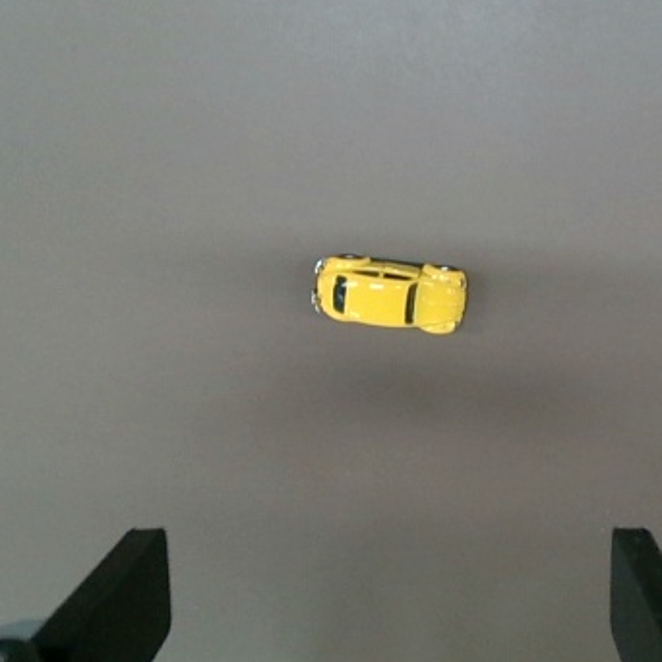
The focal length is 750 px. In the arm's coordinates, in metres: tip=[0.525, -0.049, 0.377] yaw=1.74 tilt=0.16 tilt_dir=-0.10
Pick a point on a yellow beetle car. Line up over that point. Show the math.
Yellow beetle car: at (359, 289)
Where the gripper would land: (446, 217)
Error right in the picture ≈ -0.060 m
Error up in the picture ≈ -0.043 m
Picture right, in the arm's axes = (cos(yaw), sin(yaw)) = (cos(1.74), sin(1.74)) = (-0.168, 0.986)
Picture up, in the arm's axes = (-sin(yaw), cos(yaw)) = (-0.986, -0.168)
Move = error right * picture right + error up * picture up = -0.060 * (-0.168, 0.986) + (-0.043) * (-0.986, -0.168) = (0.052, -0.052) m
Target = tip + move = (0.525, -0.049) + (0.052, -0.052) = (0.577, -0.101) m
Distance to move = sqrt(0.052^2 + (-0.052)^2) = 0.074 m
Lined up already (within 0.02 m)? 0.074 >= 0.02, so no
